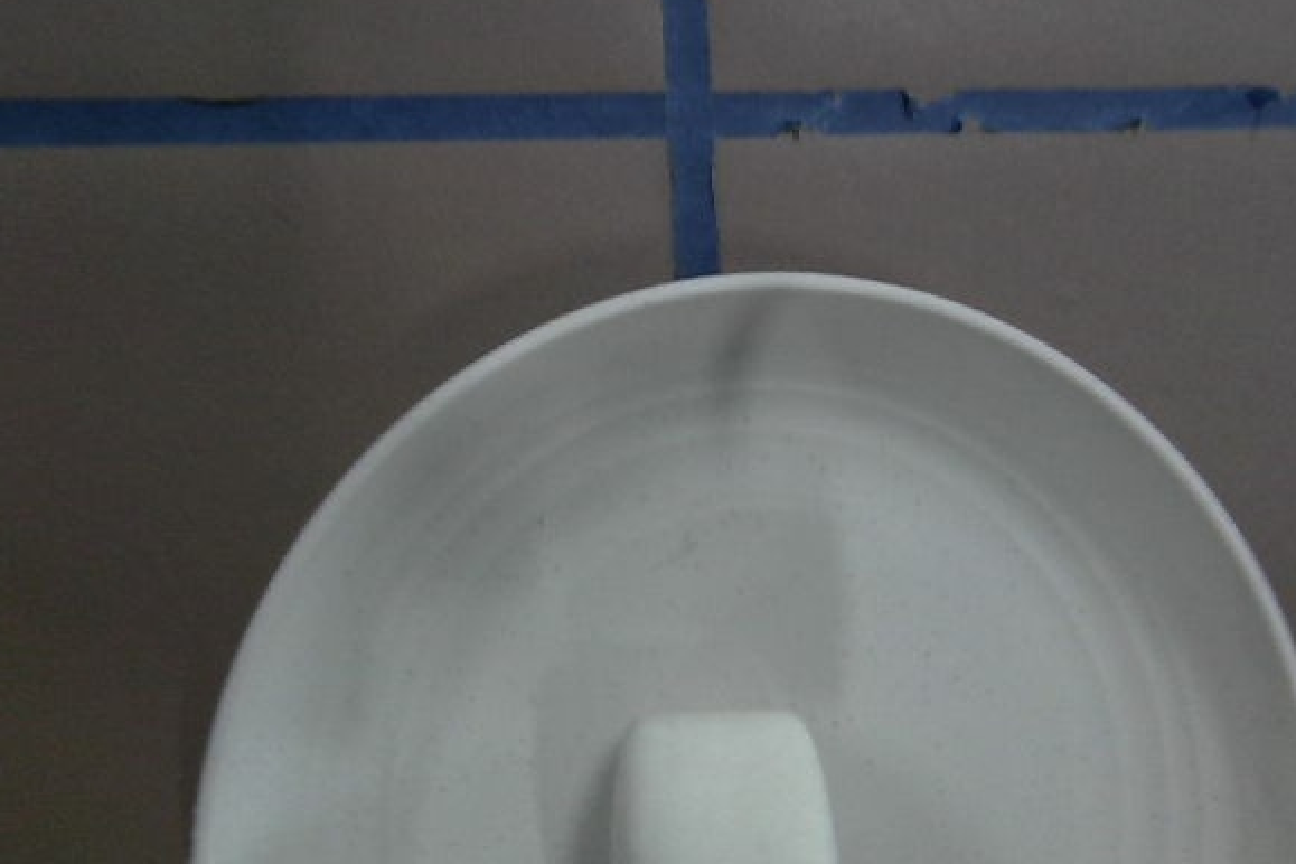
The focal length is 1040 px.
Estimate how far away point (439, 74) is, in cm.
21.9
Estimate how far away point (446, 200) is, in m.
0.22
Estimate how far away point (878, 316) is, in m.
0.20
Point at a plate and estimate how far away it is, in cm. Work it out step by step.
Location: (836, 500)
Opposite edges: (280, 569), (1256, 569)
Size in pixels = 1256 - 280 = 976 px
Actual size ≈ 17.8 cm
Distance = focal length × actual size / size in pixels = 1040 × 17.8 / 976 = 19.0 cm
